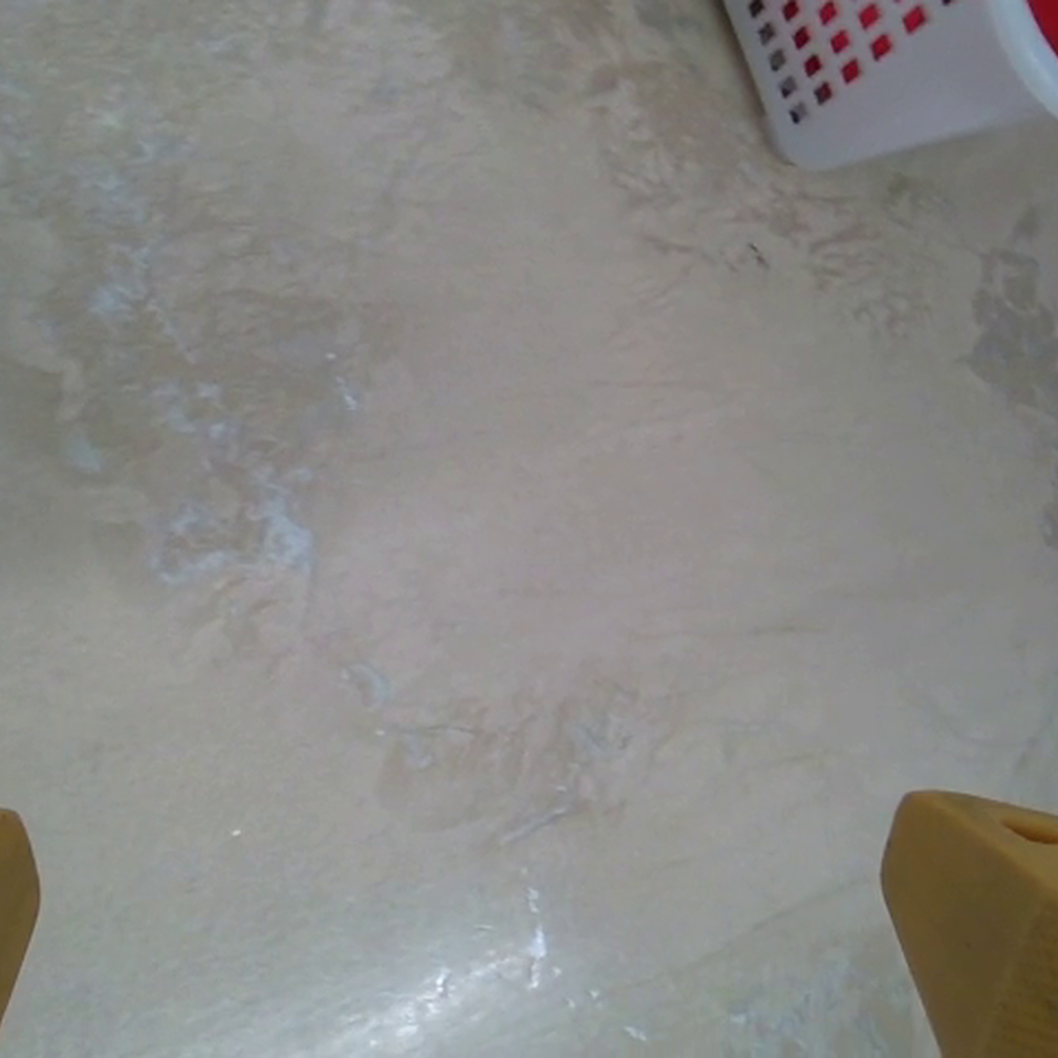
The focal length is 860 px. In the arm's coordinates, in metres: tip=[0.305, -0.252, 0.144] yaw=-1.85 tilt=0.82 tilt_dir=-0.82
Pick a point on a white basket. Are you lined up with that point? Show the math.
White basket: at (860, 78)
Where the gripper would land if lowered straight down: (191, 769)
Error right in the image ≈ 0.200 m
Error up in the image ≈ 0.228 m
Image right, in the arm's axes = (cos(yaw), sin(yaw)) = (cos(-1.85), sin(-1.85)) = (-0.276, -0.961)
Image up, in the arm's axes = (-sin(yaw), cos(yaw)) = (0.961, -0.276)
Move = error right × image right + error up × image up = 0.200 × (-0.276, -0.961) + 0.228 × (0.961, -0.276) = (0.164, -0.255) m
Target = tip + move = (0.305, -0.252) + (0.164, -0.255) = (0.469, -0.507) m
Length of the move = √(0.164² + (-0.255)²) = 0.303 m
Lined up (within 0.02 m)? 0.303 ≥ 0.02, so no
